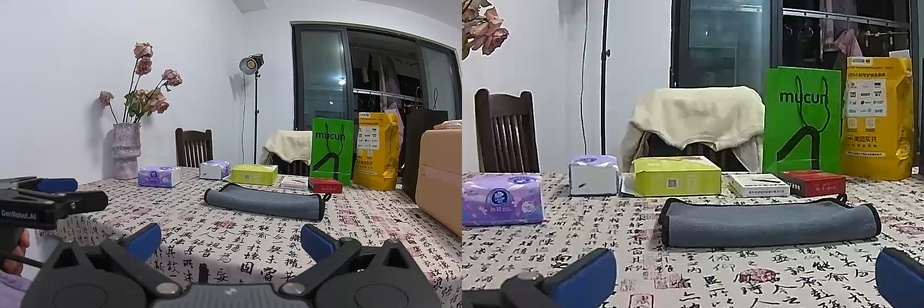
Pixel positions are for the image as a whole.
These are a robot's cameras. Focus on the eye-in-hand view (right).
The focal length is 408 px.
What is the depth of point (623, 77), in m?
2.19
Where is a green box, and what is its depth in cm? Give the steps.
Position in the image: (678, 174)
Edges: (632, 177), (720, 176)
Apparent size = sqrt((720 - 632)**2 + (177 - 176)**2) = 88 px
Actual size ~ 17.4 cm
Distance from the camera = focal length * actual size / apparent size = 408 * 17.4 / 88 = 80.7 cm
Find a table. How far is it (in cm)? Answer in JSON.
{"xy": [477, 252], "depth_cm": 42.2}
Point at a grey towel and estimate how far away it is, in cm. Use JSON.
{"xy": [767, 223], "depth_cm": 52.2}
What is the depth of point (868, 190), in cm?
87.8
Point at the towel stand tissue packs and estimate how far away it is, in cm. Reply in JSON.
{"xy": [500, 207], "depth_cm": 52.3}
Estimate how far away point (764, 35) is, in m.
2.52
